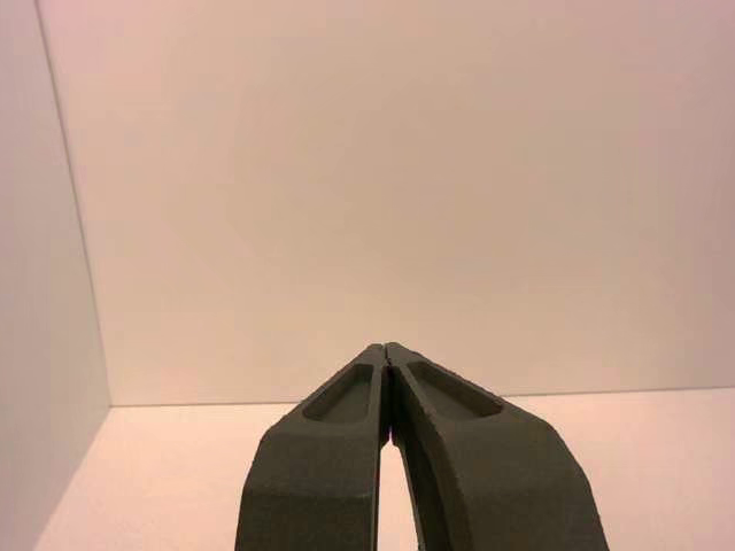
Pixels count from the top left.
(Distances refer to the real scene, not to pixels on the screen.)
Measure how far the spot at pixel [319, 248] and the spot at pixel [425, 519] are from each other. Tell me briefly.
About 51.5 cm apart.
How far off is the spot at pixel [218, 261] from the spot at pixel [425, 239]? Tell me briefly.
Straight line: 25.3 cm.
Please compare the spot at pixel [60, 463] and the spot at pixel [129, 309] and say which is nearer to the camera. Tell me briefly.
The spot at pixel [60, 463] is the nearer one.
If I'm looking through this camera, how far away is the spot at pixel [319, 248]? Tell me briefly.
Roughly 60.6 cm from the viewpoint.
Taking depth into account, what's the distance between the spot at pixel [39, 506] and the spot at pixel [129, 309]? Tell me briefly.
23.2 cm or so.
